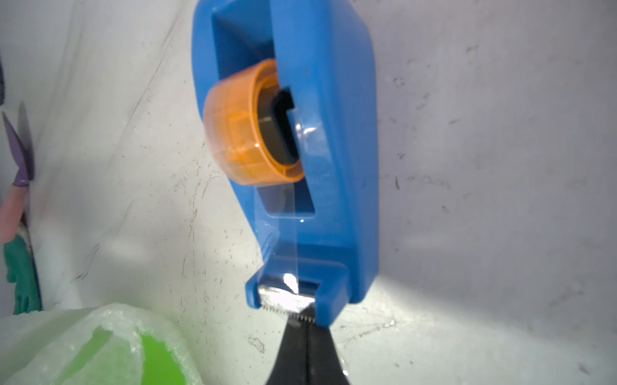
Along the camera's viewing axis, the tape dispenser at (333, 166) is 68 millimetres out.
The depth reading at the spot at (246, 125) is 64 millimetres.
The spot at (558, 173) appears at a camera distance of 74 millimetres.
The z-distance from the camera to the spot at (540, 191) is 76 millimetres.
